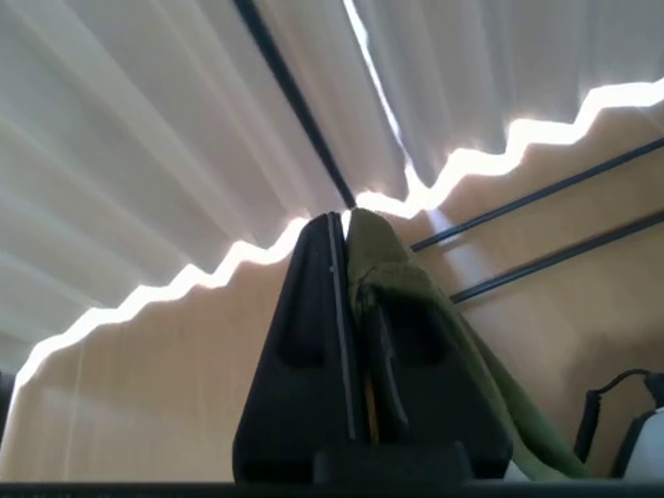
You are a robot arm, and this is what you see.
Say whether the spot at 215,399 is located less than 200 centimetres from the camera that shot this. Answer: yep
Find the distance between the spot at 354,26 and the spot at 479,163. Measure in cm. Leave out the unit. Answer: 52.6
what is distance of the spot at 4,451 to the camera
Measure in cm. Leave out the unit. Answer: 134.2
Need depth of the spot at 479,163 from the camera. Measure in cm. Leave out the unit. Answer: 119.8
From where this photo was taken, how far away is the spot at 354,26? Measure in cm. Leave out the unit. Answer: 84.0
How far from the spot at 627,280 is the spot at 215,399? Measure in cm. Leave out the unit. Answer: 97.8
From where this photo was taken, how far away is the spot at 173,151? Measure in cm. Leave out the unit. Answer: 98.2
